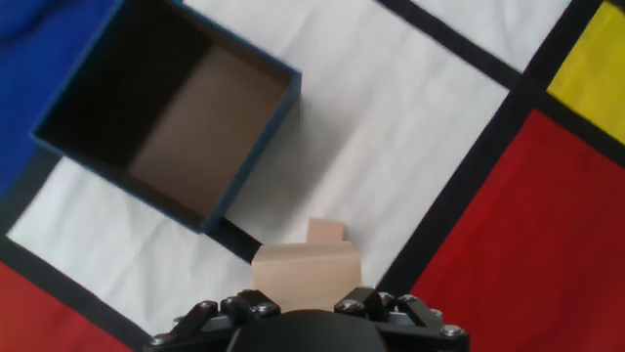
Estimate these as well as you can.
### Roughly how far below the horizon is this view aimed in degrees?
87

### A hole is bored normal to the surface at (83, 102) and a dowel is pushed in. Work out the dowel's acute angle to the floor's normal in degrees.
90

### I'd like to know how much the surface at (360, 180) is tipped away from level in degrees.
0

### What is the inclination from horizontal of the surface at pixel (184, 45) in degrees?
3

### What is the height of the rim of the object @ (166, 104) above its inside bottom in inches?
2.4

